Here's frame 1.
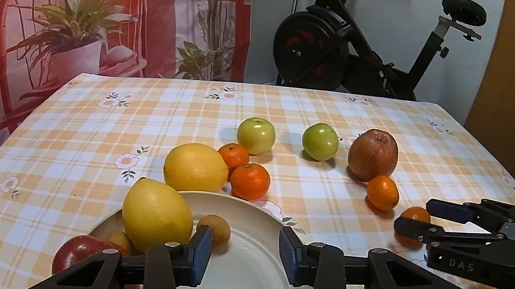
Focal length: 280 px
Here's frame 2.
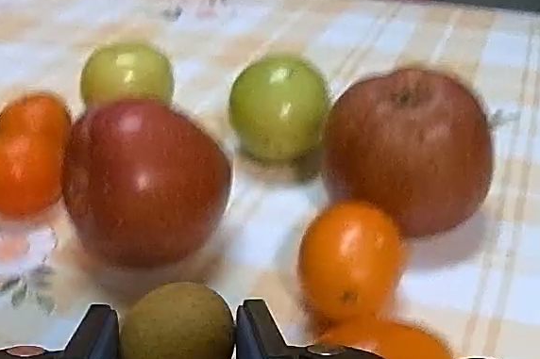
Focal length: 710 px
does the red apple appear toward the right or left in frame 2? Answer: Left
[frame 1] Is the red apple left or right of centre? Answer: Right
